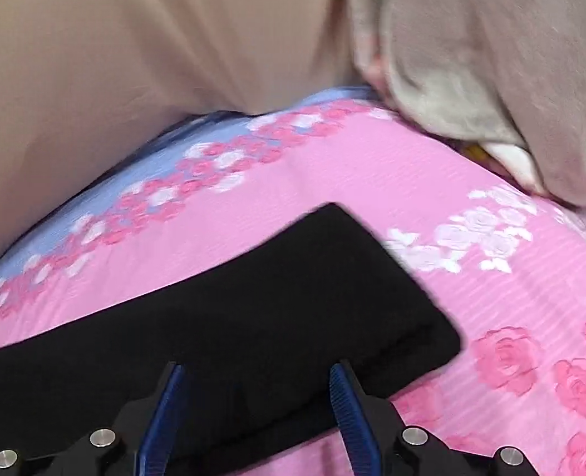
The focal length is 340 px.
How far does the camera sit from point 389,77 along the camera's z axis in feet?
1.154

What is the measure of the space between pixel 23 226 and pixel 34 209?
0.152 ft

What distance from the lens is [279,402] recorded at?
160 mm

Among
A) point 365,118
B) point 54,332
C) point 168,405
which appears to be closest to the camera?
point 168,405

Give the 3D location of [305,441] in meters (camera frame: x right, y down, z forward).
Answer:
(0.008, 0.096, 0.143)

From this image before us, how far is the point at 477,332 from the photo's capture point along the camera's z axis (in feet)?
0.533

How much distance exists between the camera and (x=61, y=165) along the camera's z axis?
39.5 cm

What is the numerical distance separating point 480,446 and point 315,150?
30.6 centimetres

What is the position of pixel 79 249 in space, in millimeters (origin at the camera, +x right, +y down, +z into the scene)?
(-258, 7, 362)

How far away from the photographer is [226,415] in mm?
160

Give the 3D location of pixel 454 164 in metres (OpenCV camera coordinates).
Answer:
(0.146, -0.070, 0.284)

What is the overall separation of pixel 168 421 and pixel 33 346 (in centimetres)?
25.8

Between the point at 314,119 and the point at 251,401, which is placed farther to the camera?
the point at 314,119

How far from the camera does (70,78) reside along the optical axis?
32.3cm

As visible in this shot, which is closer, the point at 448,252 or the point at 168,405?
the point at 168,405

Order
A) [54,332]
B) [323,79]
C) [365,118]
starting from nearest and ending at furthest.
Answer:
1. [54,332]
2. [365,118]
3. [323,79]

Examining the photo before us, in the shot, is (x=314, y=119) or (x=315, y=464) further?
(x=314, y=119)

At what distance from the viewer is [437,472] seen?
58 millimetres

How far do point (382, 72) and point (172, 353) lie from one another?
36.6 cm

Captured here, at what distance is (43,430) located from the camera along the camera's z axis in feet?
0.564

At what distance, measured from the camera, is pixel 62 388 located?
7.75 inches

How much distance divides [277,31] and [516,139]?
0.985ft

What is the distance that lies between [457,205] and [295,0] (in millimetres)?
314
